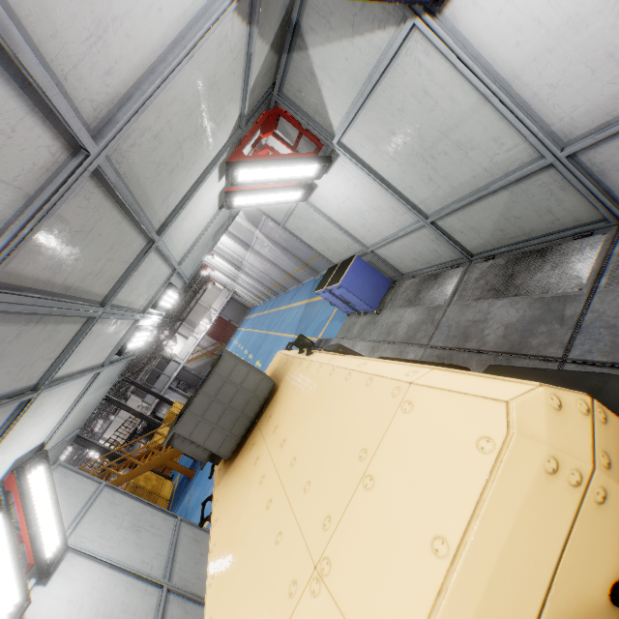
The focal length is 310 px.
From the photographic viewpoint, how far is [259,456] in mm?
2137

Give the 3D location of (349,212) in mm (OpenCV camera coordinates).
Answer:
(777, -1882, 5992)

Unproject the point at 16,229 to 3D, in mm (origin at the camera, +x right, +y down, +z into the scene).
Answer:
(-1628, -444, 1722)

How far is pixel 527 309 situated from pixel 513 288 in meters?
0.48

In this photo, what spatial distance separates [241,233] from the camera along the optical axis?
60.1ft

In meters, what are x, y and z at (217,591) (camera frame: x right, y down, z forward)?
(-0.46, 1.41, 1.55)

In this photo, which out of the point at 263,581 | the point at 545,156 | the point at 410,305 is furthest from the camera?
the point at 410,305

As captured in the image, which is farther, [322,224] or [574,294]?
[322,224]

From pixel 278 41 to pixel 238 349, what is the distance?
29609 mm

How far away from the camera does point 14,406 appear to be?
10.4ft

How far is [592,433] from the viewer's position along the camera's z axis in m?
0.93

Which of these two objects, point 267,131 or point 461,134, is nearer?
point 461,134

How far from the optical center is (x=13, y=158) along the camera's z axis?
147cm

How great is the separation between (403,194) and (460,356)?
2.53m

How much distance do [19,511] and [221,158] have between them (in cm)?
555

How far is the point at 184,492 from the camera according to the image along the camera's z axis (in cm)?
1439

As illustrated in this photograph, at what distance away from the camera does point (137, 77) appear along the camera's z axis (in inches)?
74.1

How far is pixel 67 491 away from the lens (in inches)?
241

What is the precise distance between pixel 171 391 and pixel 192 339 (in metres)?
8.58

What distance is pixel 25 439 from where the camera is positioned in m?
4.12

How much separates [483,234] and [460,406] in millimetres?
4350

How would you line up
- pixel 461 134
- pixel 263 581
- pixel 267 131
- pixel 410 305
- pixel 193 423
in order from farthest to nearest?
pixel 410 305
pixel 267 131
pixel 461 134
pixel 193 423
pixel 263 581

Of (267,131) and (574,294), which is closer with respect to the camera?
(574,294)
